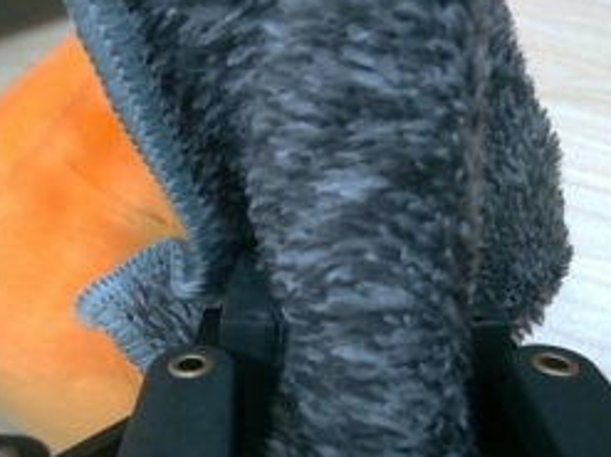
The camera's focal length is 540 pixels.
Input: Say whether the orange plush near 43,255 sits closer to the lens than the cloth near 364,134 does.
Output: No
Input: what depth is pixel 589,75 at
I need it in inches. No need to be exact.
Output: 10
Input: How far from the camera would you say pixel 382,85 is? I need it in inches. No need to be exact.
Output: 3
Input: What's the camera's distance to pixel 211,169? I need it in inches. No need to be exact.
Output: 3
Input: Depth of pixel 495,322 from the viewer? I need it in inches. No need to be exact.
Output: 3
